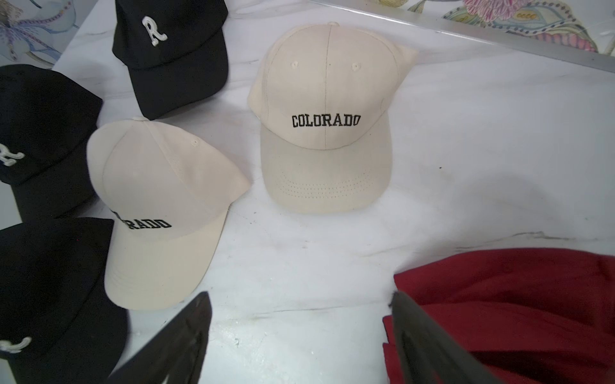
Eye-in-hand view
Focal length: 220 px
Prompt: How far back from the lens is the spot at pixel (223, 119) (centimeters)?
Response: About 32.9 cm from the camera.

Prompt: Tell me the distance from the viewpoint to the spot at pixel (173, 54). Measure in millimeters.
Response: Roughly 322 mm from the viewpoint.

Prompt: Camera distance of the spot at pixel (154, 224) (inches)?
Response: About 9.6 in from the camera.

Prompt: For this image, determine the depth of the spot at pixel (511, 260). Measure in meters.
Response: Looks like 0.179 m.

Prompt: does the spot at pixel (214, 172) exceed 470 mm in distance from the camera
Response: Nope.

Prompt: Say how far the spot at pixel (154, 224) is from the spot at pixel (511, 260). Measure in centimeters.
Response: I'd say 34.8 cm.

